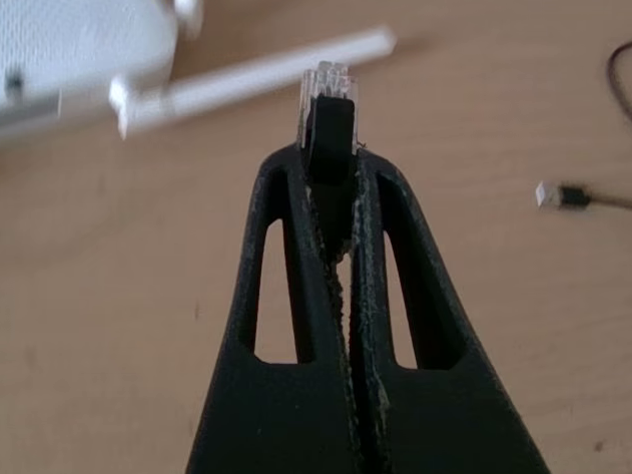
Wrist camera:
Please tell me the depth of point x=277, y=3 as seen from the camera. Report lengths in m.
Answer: Around 0.392 m.
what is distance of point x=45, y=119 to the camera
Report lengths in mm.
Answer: Around 310 mm.
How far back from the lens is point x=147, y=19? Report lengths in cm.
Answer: Around 32.3 cm.
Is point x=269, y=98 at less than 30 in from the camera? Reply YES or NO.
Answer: YES.
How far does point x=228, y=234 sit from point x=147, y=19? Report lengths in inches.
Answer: Around 4.6 in.
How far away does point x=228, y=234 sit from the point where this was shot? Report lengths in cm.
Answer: Around 32.7 cm.
